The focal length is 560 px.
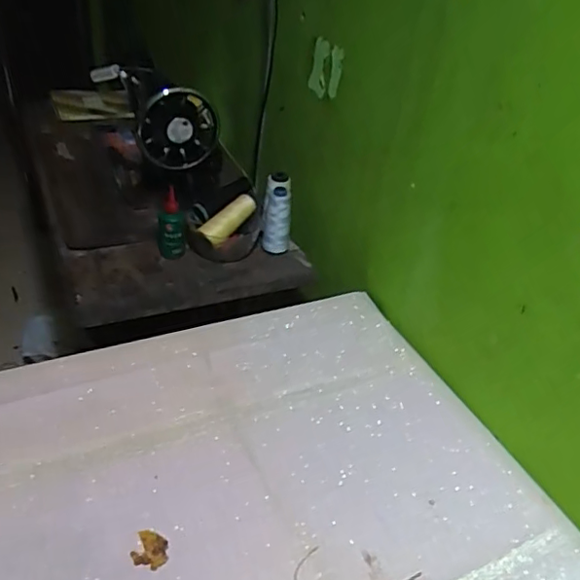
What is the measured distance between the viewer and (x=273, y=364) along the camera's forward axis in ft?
2.383

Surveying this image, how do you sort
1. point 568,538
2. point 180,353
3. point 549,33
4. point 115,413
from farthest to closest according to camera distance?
point 180,353
point 115,413
point 568,538
point 549,33

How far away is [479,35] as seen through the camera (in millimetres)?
591

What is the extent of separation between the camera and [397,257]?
0.777 meters

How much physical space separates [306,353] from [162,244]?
314 mm

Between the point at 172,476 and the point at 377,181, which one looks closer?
the point at 172,476

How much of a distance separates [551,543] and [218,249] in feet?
1.960

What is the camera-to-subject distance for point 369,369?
738mm

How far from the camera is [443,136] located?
2.200ft

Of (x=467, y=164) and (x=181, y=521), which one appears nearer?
(x=181, y=521)

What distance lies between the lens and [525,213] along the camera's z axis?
0.587 meters

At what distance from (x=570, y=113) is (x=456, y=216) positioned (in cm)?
18.5

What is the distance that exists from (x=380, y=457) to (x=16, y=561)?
37.8cm

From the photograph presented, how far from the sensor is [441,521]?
577mm

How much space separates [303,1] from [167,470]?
25.19 inches

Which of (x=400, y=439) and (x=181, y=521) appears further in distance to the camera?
(x=400, y=439)

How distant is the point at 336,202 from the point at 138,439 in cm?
45.6

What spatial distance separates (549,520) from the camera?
0.593 m

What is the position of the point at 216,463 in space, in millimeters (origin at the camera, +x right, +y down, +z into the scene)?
(-81, 191, 618)

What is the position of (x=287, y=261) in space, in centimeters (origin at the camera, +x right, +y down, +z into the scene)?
(-0.4, -4.7, 92.7)

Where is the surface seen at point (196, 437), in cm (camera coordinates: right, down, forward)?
(-10.8, 17.0, 64.6)

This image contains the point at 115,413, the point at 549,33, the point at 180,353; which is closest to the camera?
the point at 549,33

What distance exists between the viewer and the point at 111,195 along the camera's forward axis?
1076 mm
